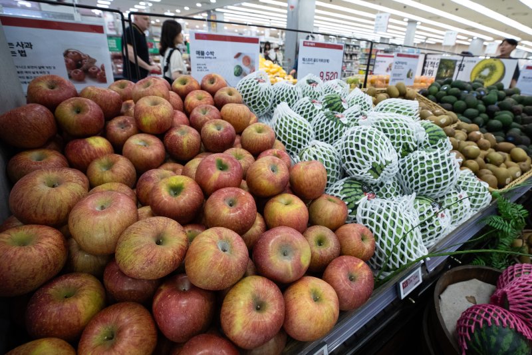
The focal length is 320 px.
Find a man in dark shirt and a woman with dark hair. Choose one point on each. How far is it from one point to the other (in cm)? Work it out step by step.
Man in dark shirt: pixel (140, 50), depth ≈ 381.3 cm
Woman with dark hair: pixel (171, 50), depth ≈ 383.7 cm
Offset across the image ≈ 35.9 cm
Depth offset = 383.7 - 381.3 = 2.4 cm
Total distance = sqrt(offset across the image^2 + depth offset^2) = sqrt(35.9^2 + 2.4^2) = 36.0 cm
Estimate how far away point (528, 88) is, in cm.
474.7
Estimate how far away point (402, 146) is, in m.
2.074
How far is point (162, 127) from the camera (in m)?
1.760
